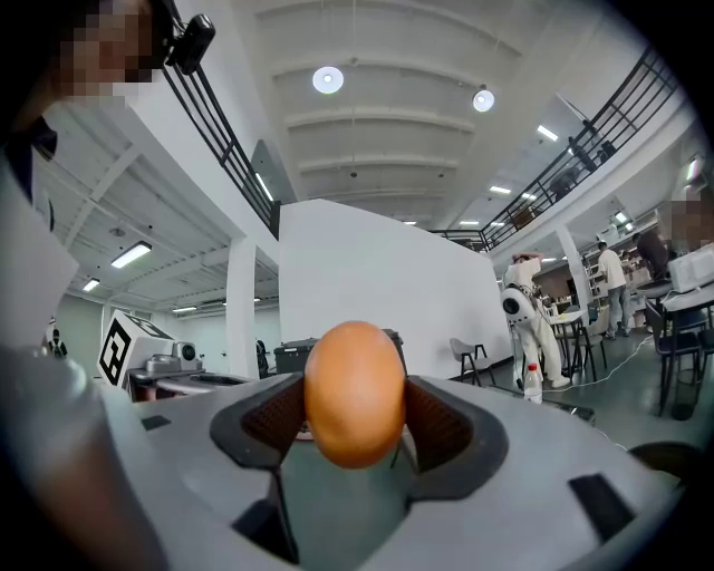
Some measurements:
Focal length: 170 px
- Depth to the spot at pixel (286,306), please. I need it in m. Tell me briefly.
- About 2.37 meters.
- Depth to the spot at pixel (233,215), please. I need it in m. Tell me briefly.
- About 1.47 meters.
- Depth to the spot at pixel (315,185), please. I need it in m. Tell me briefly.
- About 4.94 meters.
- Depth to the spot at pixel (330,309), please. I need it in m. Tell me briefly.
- About 2.37 meters.
